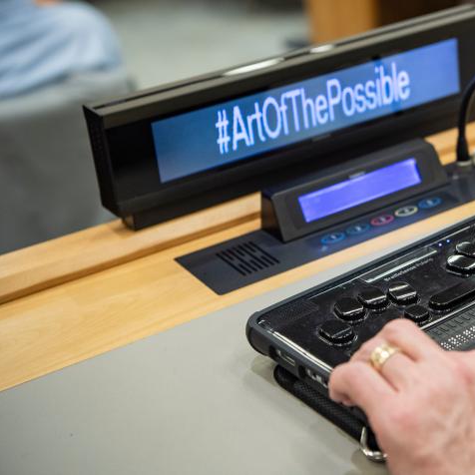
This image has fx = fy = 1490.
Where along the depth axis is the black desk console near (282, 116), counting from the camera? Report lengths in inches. The black desk console near (282, 116) sits about 47.4 in away.
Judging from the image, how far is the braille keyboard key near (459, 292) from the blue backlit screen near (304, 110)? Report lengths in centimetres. Around 26.5 cm.
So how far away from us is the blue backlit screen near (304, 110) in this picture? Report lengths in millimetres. 1214 mm.
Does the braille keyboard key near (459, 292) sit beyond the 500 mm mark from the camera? Yes
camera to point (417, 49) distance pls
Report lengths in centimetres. Maybe 126.4 cm.
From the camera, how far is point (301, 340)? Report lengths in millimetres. It's roughly 997 mm from the lens.
